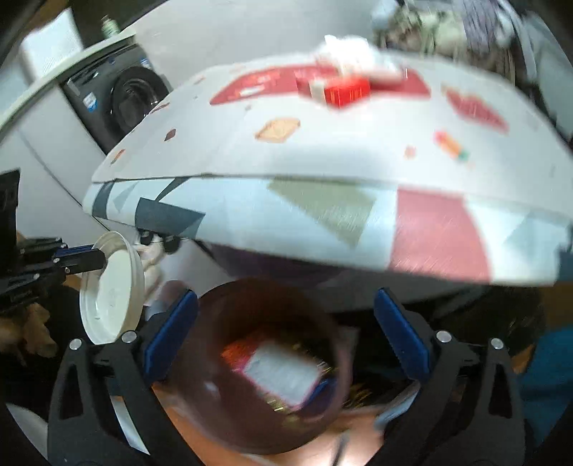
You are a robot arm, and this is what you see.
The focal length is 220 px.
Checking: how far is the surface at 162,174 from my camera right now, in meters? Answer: 0.239 m
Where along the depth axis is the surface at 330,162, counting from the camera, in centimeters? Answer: 17.9 cm
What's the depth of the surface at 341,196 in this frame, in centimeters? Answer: 15.9 cm
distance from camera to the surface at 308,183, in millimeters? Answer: 172 mm
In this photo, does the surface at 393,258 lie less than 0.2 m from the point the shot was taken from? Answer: yes
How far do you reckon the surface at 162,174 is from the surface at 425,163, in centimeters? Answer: 28.7 cm
